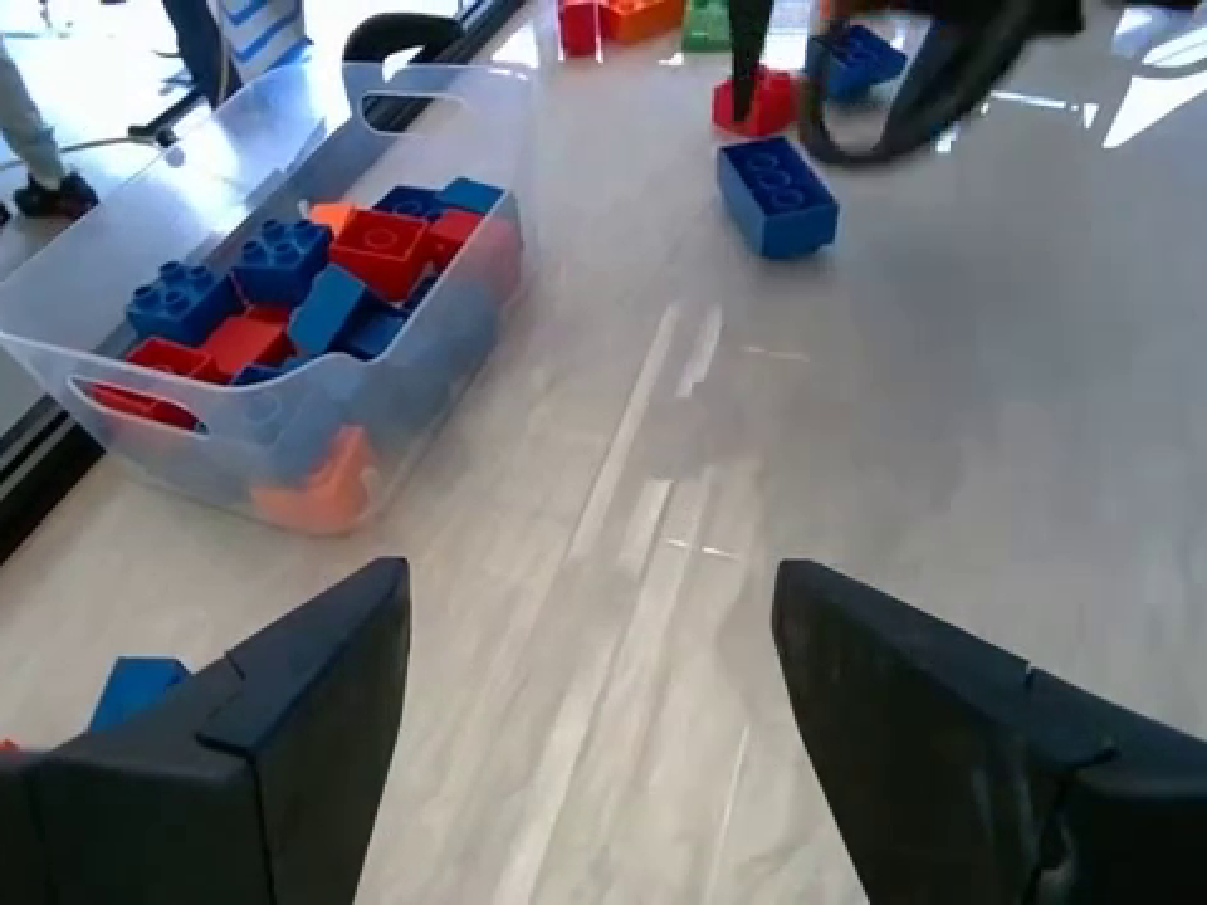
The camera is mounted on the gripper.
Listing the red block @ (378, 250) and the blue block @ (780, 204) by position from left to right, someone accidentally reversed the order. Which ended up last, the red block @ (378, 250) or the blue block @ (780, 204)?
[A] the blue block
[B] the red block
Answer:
B
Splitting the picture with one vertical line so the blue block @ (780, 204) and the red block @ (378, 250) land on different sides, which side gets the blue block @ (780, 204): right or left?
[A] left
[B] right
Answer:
B
